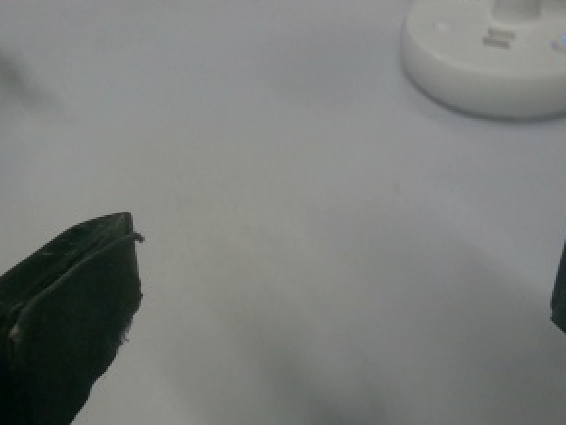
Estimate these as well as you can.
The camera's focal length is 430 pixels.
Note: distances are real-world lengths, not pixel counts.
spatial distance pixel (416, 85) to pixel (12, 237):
9.2 in
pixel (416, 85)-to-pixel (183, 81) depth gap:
1.7 in
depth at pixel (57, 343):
2.5 in
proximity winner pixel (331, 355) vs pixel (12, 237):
pixel (331, 355)
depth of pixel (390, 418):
5.5 in
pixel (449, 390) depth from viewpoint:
5.6 in
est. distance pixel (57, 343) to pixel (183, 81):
9.9 in
